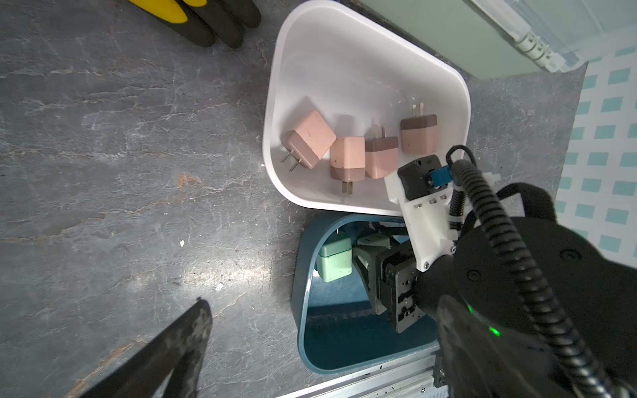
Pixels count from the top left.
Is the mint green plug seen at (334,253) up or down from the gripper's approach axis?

down

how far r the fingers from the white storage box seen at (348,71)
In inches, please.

10

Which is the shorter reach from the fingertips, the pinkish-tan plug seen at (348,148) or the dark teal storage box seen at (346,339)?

pinkish-tan plug

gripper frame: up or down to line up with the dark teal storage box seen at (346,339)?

down

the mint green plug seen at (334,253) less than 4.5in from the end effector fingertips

No.

